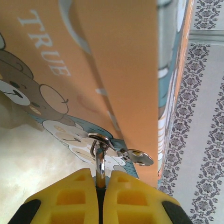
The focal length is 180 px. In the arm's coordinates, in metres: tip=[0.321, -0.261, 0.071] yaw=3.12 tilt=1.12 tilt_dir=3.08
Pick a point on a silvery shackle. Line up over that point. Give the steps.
Silvery shackle: pixel (100, 161)
Spot straight below the gripper: (21, 149)
Error right in the picture ≈ -0.001 m
Error up in the picture ≈ 0.015 m (measured in the arm's xy plane; from this camera angle, the point appears below the landing spot)
Picture right, in the arm's axes = (cos(yaw), sin(yaw)) = (cos(3.12), sin(3.12)) = (-1.000, 0.022)
Picture up, in the arm's axes = (-sin(yaw), cos(yaw)) = (-0.022, -1.000)
Move = error right × picture right + error up × picture up = -0.001 × (-1.000, 0.022) + 0.015 × (-0.022, -1.000) = (0.001, -0.015) m
New position = tip + move = (0.321, -0.261) + (0.001, -0.015) = (0.322, -0.276) m
Distance to move = √(0.001² + (-0.015)²) = 0.015 m
Lined up to begin with (within 0.02 m)? 0.015 < 0.02, so yes
